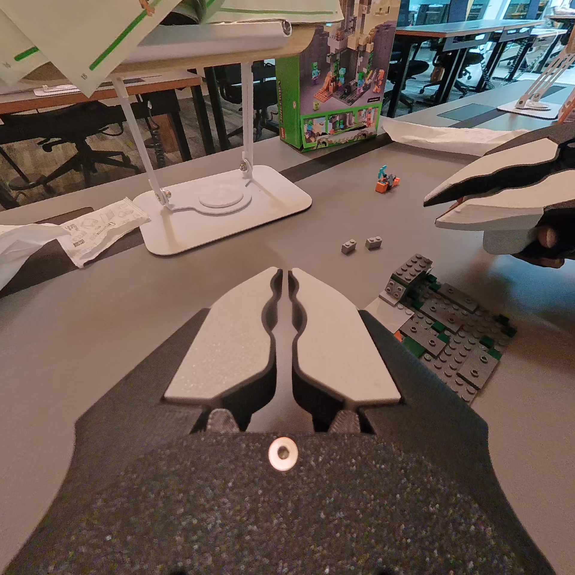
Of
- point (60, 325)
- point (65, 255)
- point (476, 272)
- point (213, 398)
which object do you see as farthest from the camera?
point (65, 255)

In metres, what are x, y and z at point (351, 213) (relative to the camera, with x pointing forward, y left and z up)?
(0.330, -0.088, 0.102)

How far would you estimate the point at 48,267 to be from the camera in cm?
26.4

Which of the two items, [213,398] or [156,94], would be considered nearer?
[213,398]

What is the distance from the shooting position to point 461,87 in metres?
3.596

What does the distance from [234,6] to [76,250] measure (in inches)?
11.58

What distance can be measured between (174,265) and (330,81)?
415mm

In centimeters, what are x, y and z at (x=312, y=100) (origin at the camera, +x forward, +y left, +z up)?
(42.3, -4.4, 32.8)

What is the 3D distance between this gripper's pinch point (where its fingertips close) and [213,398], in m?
0.091

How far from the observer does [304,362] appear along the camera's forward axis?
73 millimetres

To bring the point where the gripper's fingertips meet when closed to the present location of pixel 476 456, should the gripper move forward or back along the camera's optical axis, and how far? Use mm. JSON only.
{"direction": "back", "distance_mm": 91}

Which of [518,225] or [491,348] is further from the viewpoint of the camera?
[491,348]

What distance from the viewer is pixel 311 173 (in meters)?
0.411

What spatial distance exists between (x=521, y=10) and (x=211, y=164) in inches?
260.18

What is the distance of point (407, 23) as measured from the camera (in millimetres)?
2778

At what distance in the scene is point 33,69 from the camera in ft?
0.506

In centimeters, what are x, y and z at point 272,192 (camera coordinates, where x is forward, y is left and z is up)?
(36.2, 2.2, 14.3)

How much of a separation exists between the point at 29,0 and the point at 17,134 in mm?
1438

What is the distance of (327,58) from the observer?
39.4 centimetres

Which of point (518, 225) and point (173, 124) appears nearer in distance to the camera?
point (518, 225)

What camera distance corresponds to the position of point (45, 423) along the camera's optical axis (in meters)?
0.163

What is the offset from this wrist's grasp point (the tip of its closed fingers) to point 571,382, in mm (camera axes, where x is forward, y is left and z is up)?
(33, -209, -79)

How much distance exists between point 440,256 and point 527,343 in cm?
11.2

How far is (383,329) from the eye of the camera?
0.087 meters

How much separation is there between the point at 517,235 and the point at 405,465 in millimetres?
206

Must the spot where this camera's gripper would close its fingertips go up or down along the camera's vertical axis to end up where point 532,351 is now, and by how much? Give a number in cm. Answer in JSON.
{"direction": "down", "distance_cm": 6.0}

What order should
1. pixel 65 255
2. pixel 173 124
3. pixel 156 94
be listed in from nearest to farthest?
pixel 65 255 → pixel 156 94 → pixel 173 124
